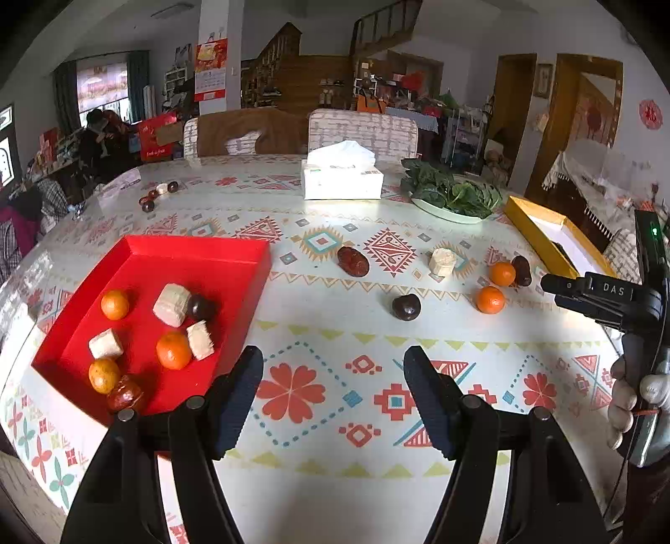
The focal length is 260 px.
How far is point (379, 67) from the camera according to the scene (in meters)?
2.226

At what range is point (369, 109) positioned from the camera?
2.177 metres

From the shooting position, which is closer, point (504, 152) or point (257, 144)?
point (257, 144)

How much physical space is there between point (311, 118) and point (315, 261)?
0.748m

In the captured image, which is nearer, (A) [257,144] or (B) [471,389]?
(B) [471,389]

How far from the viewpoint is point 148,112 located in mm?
3873

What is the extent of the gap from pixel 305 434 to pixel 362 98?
2.760 metres

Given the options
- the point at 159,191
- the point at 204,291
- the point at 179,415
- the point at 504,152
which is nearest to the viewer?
the point at 179,415

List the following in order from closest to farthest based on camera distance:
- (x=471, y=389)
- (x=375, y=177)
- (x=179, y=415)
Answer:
(x=179, y=415) < (x=471, y=389) < (x=375, y=177)

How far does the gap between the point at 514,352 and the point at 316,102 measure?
380.0cm

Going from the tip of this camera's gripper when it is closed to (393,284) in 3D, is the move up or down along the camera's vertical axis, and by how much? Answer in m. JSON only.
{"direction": "up", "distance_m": 0.032}

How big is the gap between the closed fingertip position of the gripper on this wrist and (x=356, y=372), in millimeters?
90

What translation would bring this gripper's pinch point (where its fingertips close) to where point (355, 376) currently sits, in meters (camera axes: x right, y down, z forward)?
(0.018, 0.044, 0.074)

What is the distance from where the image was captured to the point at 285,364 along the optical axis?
209 millimetres

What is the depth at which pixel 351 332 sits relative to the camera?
23.8cm

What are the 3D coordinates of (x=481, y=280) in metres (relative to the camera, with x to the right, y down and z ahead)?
(0.199, -0.002, 0.308)

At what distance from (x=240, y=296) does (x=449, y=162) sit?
4.095 m

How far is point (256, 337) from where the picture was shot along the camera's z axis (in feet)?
0.743

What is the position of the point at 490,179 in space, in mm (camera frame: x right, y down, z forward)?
(2119, -1384, 2810)

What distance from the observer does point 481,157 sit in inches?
121.53

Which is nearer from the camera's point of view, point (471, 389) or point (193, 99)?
point (471, 389)

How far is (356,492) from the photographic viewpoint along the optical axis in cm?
13.3

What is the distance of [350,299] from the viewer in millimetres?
269

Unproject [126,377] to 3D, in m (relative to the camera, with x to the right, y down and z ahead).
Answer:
(-0.167, 0.077, 0.147)

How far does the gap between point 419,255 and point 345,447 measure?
26.2 centimetres

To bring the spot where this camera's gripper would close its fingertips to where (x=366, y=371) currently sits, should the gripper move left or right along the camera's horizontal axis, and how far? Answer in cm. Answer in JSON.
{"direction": "right", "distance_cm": 2.8}

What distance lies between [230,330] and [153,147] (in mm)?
2892
